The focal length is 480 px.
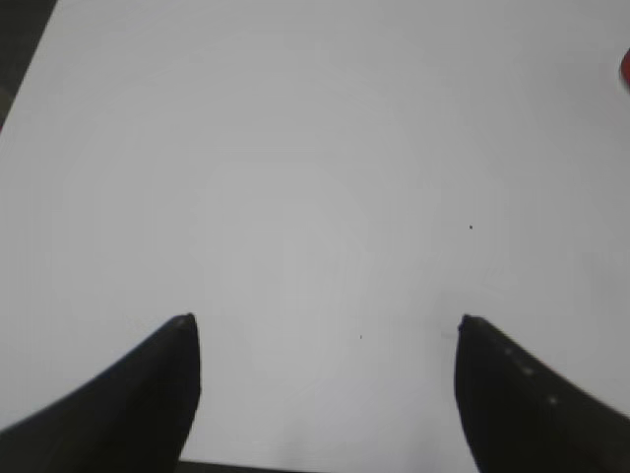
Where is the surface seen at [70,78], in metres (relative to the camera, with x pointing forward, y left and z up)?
(0.416, 0.211, 0.123)

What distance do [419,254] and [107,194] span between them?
0.236 metres

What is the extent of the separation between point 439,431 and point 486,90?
26.3 cm

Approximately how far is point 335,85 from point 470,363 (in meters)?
0.330

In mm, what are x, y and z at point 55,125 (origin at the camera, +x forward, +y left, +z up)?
(396, 213, 79)

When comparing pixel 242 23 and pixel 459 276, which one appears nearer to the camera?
pixel 459 276

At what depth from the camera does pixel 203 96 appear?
40.3cm

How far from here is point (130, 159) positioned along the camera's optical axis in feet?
1.247

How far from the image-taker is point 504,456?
9.2 centimetres

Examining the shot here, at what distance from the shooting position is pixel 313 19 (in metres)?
0.434

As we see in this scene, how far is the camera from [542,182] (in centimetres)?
35.9

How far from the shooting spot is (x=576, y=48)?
410mm

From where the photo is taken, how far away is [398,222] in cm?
35.0

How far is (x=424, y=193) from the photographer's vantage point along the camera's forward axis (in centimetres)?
35.9

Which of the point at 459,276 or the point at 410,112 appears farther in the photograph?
the point at 410,112

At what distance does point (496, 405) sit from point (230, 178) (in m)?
0.302

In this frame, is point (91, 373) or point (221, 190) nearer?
point (91, 373)

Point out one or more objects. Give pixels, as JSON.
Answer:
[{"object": "soda can", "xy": [627, 69]}]
